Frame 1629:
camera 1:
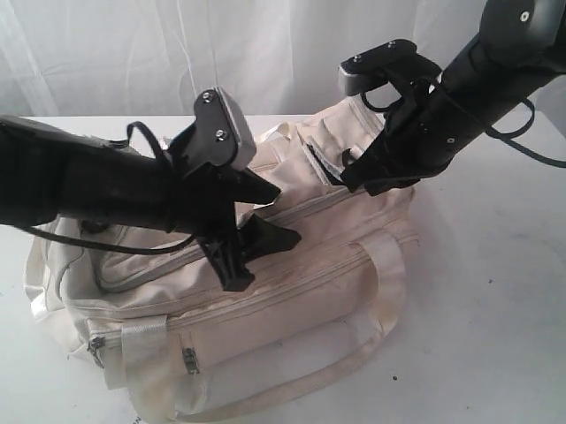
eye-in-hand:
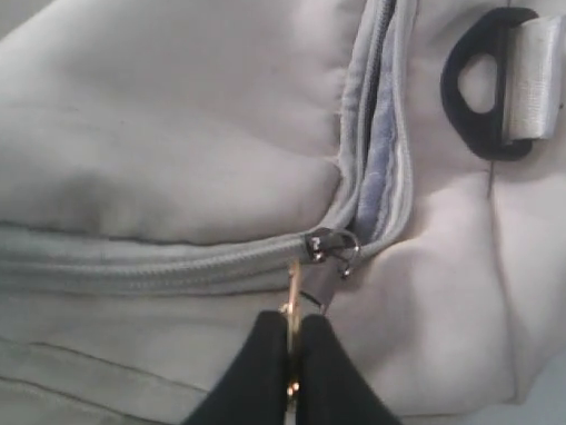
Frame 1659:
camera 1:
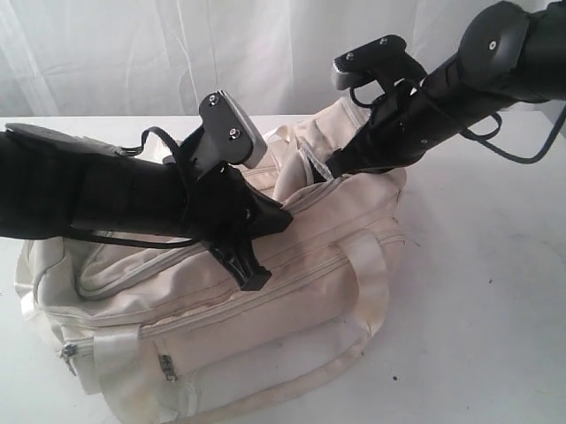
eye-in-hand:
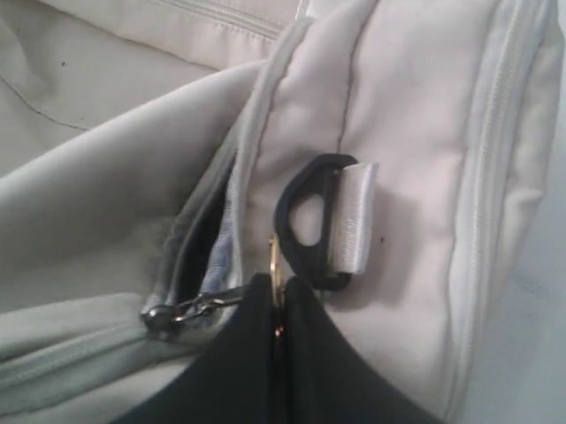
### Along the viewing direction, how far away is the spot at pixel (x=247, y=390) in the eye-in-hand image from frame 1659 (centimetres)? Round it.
7 cm

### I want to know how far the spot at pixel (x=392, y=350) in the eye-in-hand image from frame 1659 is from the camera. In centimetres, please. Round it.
11 cm

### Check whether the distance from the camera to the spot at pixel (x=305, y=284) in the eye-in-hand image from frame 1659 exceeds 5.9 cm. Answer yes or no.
Yes

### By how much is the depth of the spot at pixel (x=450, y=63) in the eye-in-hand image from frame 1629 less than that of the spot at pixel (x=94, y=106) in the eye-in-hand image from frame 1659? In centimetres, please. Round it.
13 cm

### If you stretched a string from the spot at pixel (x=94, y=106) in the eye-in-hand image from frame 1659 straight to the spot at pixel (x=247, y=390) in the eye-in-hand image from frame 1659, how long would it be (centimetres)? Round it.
25 cm

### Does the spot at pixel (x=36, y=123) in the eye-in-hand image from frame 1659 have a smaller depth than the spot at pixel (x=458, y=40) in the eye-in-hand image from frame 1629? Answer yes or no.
No

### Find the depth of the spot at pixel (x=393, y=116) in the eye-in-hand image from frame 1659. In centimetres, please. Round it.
15 cm

